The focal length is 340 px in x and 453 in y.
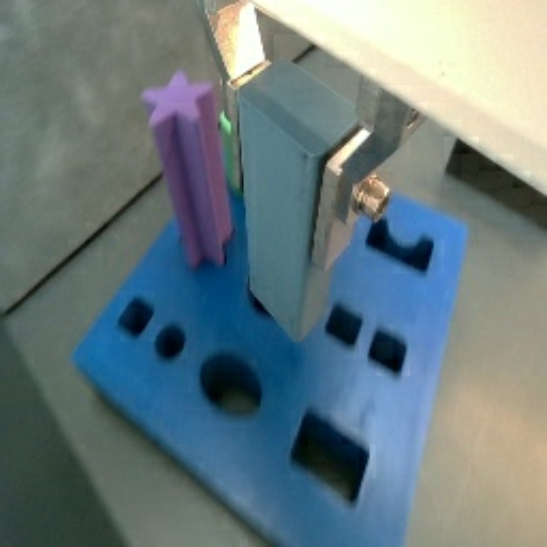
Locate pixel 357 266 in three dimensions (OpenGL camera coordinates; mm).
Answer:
(72, 6, -264)

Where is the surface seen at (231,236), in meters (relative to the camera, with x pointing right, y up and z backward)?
(-0.030, 0.025, -0.283)

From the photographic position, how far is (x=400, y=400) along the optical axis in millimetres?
213

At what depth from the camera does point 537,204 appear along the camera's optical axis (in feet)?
1.097

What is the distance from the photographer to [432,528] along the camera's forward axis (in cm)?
22.3

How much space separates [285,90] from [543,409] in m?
0.279

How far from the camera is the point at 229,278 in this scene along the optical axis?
10.33 inches

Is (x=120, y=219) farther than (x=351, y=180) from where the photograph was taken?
Yes

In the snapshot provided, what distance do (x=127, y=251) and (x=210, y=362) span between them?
0.164m

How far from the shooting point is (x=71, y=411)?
268mm

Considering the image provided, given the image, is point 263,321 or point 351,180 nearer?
point 351,180

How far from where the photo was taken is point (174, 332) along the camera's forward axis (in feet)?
0.821

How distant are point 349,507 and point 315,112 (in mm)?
159

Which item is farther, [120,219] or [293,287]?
[120,219]

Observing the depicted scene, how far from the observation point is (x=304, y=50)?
50.6 centimetres

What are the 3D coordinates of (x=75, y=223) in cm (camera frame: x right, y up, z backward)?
(-19.6, 4.0, -34.0)

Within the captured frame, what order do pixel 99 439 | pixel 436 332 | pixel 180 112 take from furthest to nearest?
pixel 99 439 → pixel 436 332 → pixel 180 112

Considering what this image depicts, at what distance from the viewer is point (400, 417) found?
208 mm

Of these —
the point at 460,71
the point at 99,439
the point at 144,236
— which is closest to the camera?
the point at 460,71

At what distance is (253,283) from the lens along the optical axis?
0.639 feet

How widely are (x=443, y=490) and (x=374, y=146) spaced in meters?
0.212

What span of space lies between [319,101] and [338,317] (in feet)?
0.518

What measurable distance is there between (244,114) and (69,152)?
29.0cm
